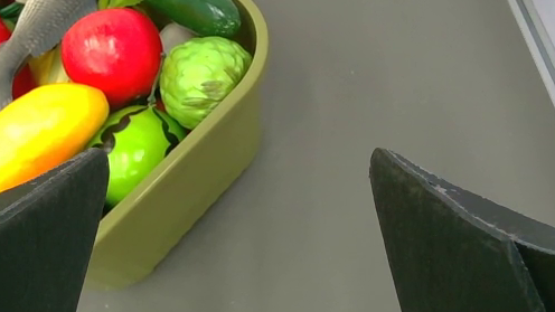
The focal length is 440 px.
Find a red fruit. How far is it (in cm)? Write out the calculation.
Location: (111, 49)
Endpoints: (74, 25), (154, 78)
Size in pixels = √((154 − 74)² + (78 − 25)²) = 96 px
Actual size ≈ 7.1 cm
Distance = focal length × actual size ÷ size in pixels = 440 × 7.1 ÷ 96 = 32.5 cm
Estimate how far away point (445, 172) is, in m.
0.431
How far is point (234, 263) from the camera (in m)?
0.405
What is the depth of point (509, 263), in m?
0.072
